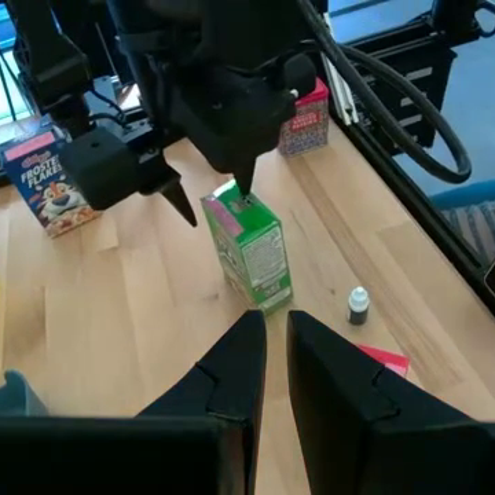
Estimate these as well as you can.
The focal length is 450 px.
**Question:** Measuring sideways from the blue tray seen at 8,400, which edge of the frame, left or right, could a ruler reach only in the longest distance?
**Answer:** Right

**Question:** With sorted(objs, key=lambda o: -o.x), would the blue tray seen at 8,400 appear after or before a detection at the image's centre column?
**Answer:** After

